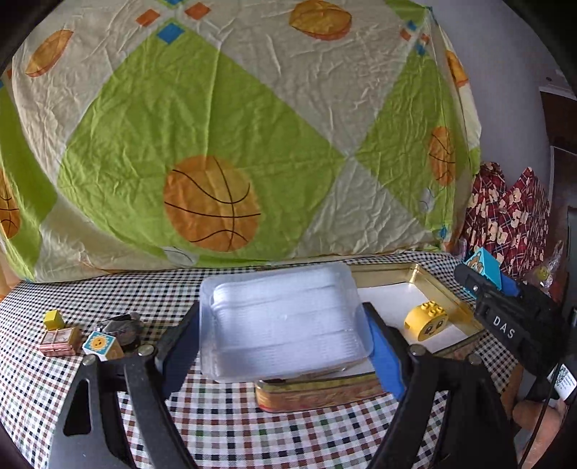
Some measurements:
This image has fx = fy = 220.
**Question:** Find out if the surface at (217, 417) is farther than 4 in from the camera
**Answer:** yes

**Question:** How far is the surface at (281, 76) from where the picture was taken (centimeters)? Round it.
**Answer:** about 28 cm

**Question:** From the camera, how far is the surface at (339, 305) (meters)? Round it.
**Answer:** about 0.10 m

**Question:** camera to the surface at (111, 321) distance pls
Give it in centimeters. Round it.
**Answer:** about 19 cm

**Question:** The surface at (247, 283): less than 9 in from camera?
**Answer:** yes

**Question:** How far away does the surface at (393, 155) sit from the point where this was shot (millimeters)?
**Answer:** about 385 mm

